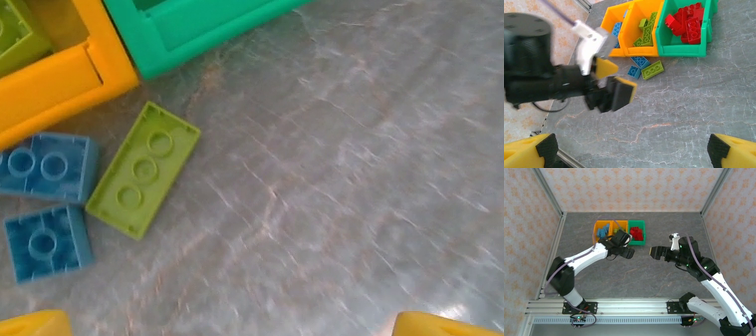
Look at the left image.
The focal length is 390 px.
What lateral offset do the fingertips have to make up to be aligned with the orange bin located at 22,109? [cm] Number only. Positive means right.
-9.4
Ignoring left-right and up-down, how far ahead of the fingers along the gripper's axis is the orange bin located at 22,109? [cm] Number only.
10.1
